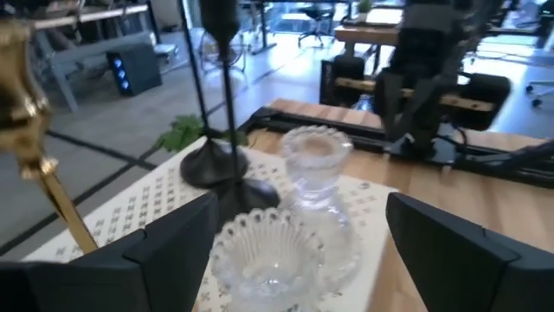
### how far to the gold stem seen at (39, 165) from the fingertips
9.8 centimeters

